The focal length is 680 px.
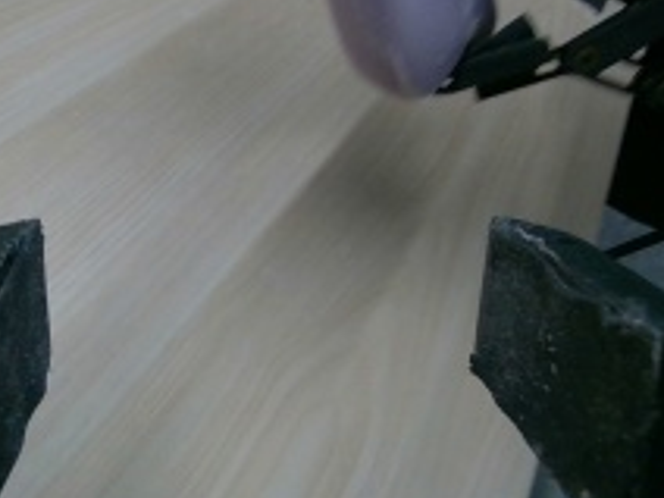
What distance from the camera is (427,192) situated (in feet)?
0.932

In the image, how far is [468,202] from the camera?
29.3cm

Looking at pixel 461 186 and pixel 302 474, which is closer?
pixel 302 474

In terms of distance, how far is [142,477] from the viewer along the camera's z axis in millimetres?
164

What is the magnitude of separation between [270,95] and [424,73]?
0.110 metres

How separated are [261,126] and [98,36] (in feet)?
0.240

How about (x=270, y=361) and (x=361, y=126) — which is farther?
(x=361, y=126)

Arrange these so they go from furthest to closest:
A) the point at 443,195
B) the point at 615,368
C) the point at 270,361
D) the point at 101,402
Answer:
the point at 443,195, the point at 270,361, the point at 101,402, the point at 615,368

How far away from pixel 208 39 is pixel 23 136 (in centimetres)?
10.3

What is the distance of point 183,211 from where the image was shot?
219 millimetres

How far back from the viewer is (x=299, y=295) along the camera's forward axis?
22.1 centimetres

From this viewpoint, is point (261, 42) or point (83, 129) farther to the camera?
point (261, 42)

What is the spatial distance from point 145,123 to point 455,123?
0.153 metres

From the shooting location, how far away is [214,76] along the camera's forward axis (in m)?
0.268

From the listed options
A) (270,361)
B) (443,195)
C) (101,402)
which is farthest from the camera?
(443,195)

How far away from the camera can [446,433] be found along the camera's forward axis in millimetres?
217

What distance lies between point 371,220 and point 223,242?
63 millimetres

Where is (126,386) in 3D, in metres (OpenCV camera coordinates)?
(-0.054, 0.036, 0.175)

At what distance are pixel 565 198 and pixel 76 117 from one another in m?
0.220

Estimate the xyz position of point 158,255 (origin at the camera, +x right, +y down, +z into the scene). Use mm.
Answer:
(-53, 2, 204)

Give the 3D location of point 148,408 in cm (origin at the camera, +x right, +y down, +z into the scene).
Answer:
(-4.8, 4.2, 17.5)

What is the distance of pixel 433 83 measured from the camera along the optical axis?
0.606 feet

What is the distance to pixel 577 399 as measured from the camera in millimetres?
85
